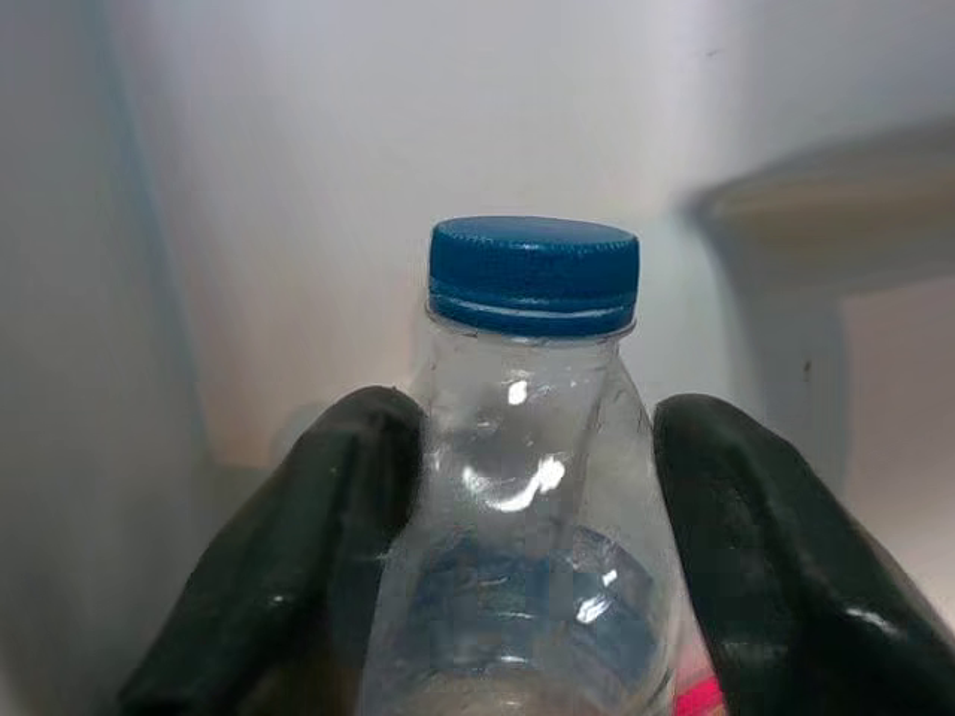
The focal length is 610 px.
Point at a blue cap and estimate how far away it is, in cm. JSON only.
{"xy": [533, 272], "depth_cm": 8.1}
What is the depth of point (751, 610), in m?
0.07
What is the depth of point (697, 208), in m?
0.12
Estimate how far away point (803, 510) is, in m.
0.06
